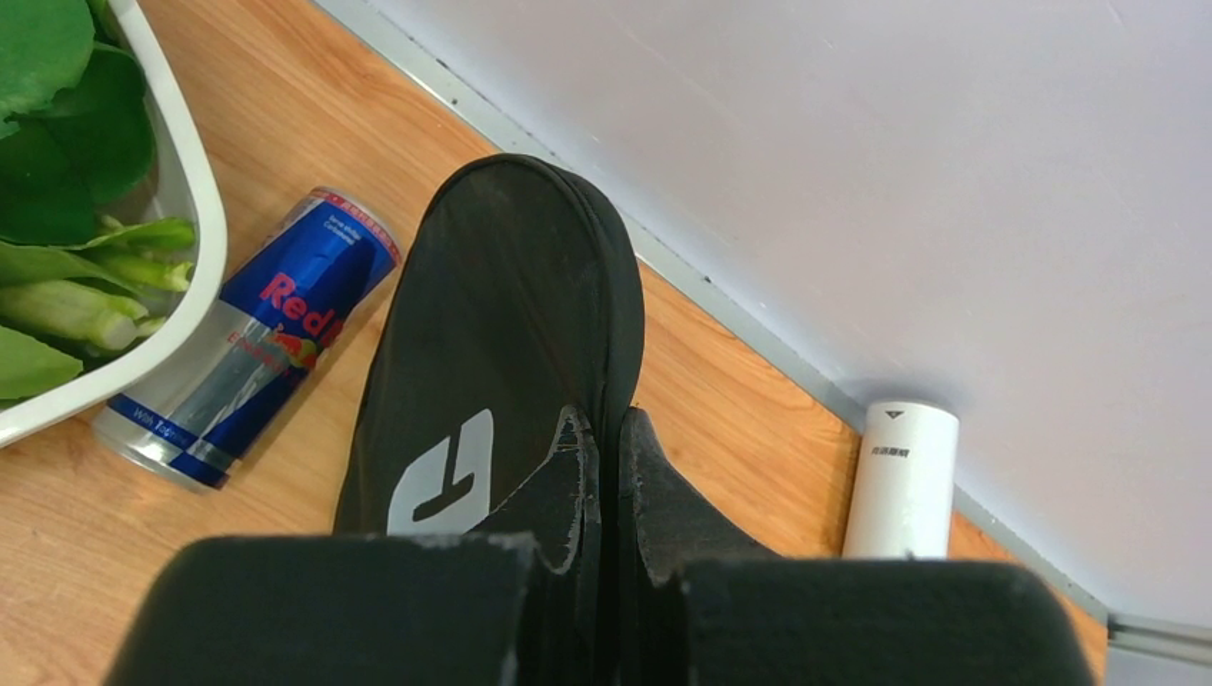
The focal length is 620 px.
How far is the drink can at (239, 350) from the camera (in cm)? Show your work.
True size ≈ 13.4 cm
Opposite edges: (147, 466), (357, 202)
Size in the image = √((357 − 147)² + (466 − 202)²) = 337 px
Distance = focal length × true size ÷ size in the image = 620 × 13.4 ÷ 337 = 24.7 cm
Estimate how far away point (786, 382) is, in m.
0.46
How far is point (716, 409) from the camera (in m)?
0.42
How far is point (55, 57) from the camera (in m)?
0.18
